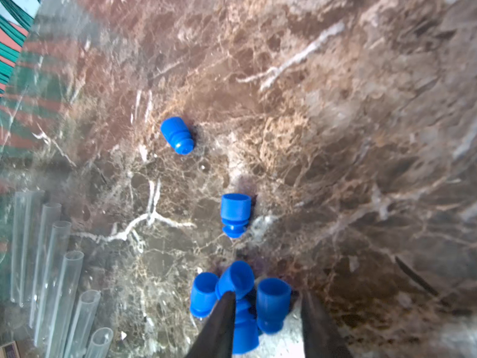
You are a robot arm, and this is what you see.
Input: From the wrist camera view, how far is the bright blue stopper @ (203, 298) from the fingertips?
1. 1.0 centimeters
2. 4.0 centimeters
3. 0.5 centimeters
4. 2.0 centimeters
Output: 2.
